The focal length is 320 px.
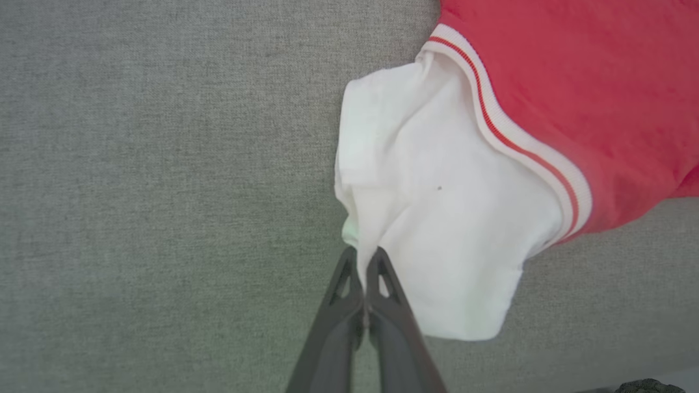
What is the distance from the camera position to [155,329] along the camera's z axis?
142 millimetres

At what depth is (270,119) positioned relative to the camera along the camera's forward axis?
15.2cm

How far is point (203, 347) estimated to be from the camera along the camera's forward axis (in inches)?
5.60

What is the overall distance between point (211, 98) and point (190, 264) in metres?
0.076

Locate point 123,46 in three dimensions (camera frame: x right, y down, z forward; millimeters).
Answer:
(-106, -71, 153)

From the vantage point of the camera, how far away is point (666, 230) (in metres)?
0.160

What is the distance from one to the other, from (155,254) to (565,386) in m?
0.210

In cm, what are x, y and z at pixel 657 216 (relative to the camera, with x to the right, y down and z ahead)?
(17.0, 1.1, 16.0)

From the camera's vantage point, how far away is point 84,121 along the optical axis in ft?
0.481

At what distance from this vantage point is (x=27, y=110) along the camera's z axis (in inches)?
5.74

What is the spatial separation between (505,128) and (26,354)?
236mm

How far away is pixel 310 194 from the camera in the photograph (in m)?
0.149

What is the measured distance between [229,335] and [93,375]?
62mm

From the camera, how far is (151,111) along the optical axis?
0.149 metres

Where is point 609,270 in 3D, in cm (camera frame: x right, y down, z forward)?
(13.7, 3.9, 15.6)

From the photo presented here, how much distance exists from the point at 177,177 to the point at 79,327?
7.9 cm

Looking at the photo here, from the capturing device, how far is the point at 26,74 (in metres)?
0.149

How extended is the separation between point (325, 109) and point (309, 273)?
7.7cm
